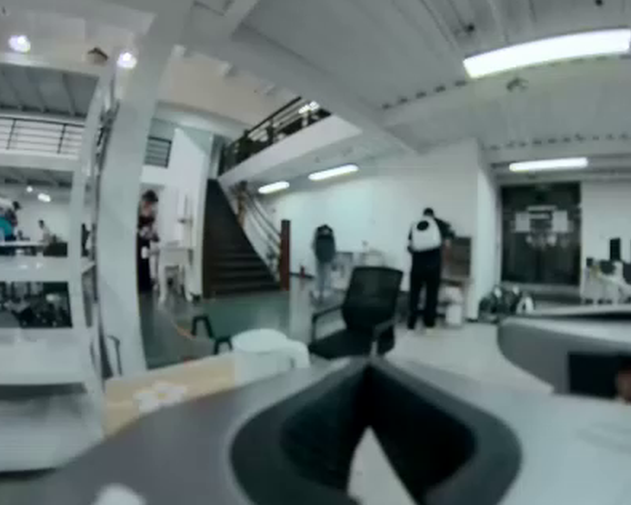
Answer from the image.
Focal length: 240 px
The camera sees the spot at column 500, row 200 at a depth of 4458 mm.
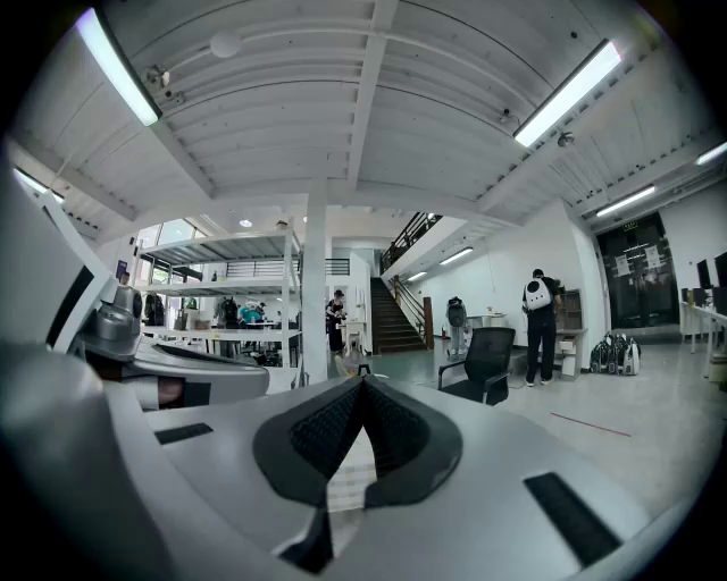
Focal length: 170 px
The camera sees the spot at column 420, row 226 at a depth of 4538 mm.
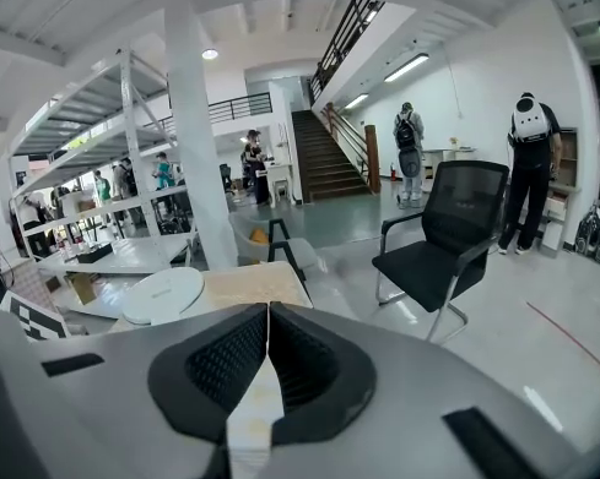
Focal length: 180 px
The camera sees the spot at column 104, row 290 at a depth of 1320 mm.
